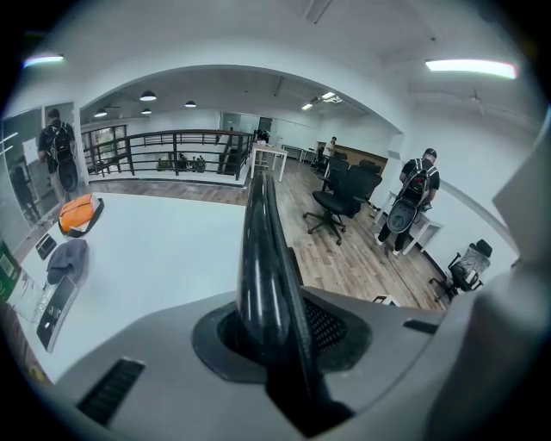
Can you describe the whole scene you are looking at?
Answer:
I see an indoor office-like space through a fisheye view, with a white table on the left holding an orange item and a few other things. Beyond it are a dark railing, office chairs and some people, including ones wearing backpacks. Lights hang from or are fixed to the ceiling.
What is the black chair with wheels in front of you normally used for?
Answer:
It is normally used for sitting at a desk.
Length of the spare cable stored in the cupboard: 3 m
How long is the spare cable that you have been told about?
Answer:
The spare cable is 3 m long.
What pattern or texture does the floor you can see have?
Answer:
It has a wood-grain plank pattern.
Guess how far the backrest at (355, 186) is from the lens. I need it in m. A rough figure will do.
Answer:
1.6m.
